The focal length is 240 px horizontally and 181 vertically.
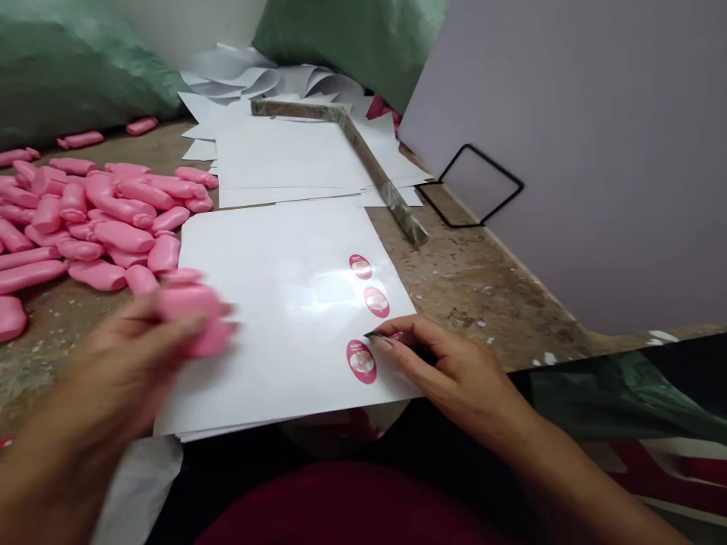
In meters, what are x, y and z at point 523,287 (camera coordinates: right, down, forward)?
(0.192, 0.026, 0.363)

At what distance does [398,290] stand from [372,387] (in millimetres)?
139

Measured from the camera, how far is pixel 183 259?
0.252 metres

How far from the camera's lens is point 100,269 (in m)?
0.211

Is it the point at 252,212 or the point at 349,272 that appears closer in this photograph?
the point at 349,272

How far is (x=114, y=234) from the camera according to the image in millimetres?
222

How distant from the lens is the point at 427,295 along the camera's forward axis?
31.9cm

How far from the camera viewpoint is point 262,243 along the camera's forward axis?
291mm

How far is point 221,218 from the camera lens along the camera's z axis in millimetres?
315

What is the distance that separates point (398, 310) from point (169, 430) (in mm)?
254

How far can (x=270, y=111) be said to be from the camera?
1.685 feet

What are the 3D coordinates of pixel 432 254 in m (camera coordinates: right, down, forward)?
(0.089, -0.032, 0.365)

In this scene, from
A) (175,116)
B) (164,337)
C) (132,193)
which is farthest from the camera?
(175,116)

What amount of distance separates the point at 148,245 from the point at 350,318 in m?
0.274

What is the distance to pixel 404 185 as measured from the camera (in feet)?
1.527

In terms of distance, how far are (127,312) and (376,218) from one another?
1.157 ft

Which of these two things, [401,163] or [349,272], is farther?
[401,163]

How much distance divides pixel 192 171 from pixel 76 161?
0.705ft

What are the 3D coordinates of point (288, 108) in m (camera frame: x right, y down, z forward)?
(-0.173, -0.511, 0.528)

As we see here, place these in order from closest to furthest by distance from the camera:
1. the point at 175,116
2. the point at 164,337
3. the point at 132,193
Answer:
the point at 164,337 < the point at 132,193 < the point at 175,116

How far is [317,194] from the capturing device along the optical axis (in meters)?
0.400

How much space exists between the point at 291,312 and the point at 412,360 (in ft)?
0.405
